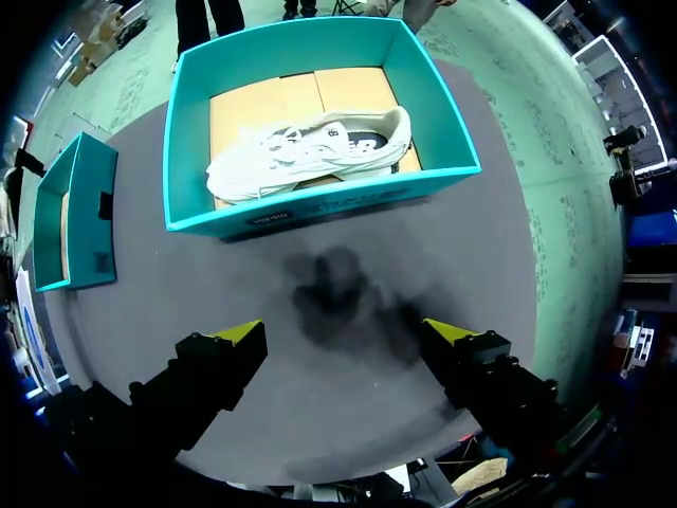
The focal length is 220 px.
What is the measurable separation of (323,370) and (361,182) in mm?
302

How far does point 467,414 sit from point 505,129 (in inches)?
77.92

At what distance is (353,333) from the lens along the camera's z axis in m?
0.34

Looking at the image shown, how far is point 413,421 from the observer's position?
34.4 cm

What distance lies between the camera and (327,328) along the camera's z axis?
336 millimetres

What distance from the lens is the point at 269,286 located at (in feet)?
1.08

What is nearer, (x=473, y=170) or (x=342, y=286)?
(x=473, y=170)

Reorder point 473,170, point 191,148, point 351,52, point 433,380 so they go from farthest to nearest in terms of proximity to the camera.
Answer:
1. point 433,380
2. point 351,52
3. point 191,148
4. point 473,170

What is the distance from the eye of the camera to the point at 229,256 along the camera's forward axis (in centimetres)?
32.2

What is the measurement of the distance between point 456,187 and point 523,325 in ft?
1.24

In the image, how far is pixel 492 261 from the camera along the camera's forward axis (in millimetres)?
378

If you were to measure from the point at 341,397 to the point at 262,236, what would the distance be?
0.31m

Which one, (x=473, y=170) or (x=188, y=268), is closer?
(x=473, y=170)

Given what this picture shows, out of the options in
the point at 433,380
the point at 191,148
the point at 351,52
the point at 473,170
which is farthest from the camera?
the point at 433,380

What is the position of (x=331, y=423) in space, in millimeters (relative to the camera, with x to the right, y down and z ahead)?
(-22, 343, 326)

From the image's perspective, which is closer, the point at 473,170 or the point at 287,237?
the point at 473,170

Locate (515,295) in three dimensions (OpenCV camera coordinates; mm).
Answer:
(388, 117, 386)

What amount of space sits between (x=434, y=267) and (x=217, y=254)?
36.0 centimetres

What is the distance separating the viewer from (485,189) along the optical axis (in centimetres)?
38.2

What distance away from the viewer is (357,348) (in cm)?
34.0

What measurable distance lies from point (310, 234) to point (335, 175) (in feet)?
0.35

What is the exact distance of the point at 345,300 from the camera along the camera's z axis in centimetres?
34.1

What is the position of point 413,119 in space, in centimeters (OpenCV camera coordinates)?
(11.9, -21.4, 32.9)
